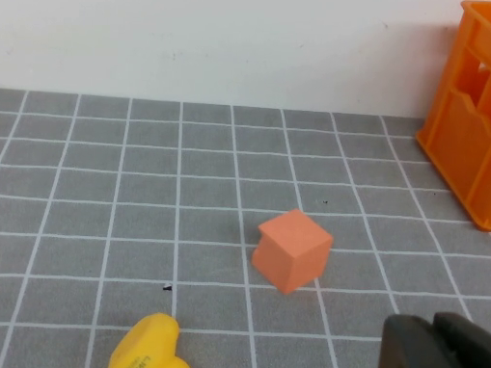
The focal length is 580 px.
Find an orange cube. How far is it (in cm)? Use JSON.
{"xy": [291, 250], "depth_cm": 37.6}
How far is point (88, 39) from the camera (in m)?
0.54
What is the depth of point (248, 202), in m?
0.47
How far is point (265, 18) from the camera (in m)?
0.53
